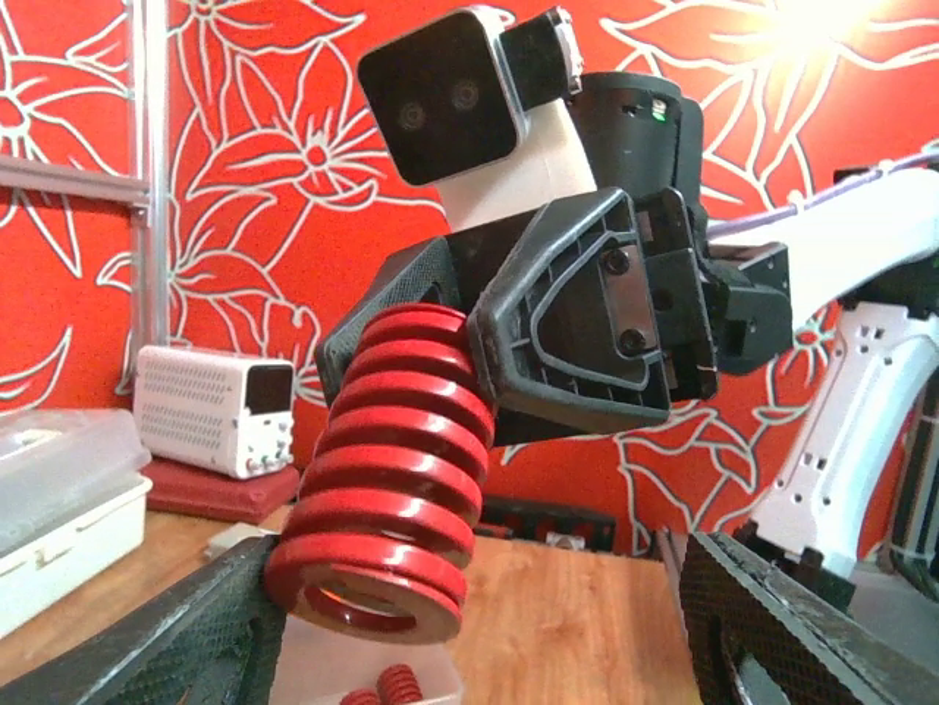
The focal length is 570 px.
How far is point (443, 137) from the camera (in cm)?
17.1
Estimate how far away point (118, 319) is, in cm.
77.7
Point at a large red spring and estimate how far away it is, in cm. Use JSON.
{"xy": [373, 551], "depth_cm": 7.4}
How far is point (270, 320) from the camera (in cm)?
80.3
